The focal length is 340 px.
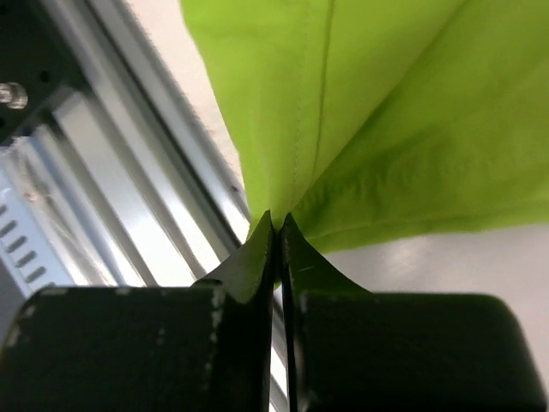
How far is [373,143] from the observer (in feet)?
0.51

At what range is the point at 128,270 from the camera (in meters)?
0.18

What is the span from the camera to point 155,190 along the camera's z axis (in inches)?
6.87

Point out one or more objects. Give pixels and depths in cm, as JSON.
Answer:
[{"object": "metal rail", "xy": [129, 190], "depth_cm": 17.6}]

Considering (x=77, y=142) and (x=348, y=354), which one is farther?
(x=77, y=142)

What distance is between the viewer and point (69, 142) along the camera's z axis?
185 mm

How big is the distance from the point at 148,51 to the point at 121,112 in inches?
1.42

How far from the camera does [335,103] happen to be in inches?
5.87

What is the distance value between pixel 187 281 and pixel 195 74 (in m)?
0.11

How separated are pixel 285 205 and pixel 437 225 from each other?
71 mm

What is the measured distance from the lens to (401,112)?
150mm

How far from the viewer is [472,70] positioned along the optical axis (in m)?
0.14

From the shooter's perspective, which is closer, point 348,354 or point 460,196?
point 348,354

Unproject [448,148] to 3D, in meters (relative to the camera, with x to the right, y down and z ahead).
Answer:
(0.078, -0.025, 0.149)

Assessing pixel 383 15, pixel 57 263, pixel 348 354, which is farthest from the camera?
pixel 57 263

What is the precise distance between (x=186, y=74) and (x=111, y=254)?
10.9 cm

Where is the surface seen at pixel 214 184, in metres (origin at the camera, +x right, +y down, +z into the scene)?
(-0.036, -0.009, 0.172)

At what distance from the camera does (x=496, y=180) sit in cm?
14.4
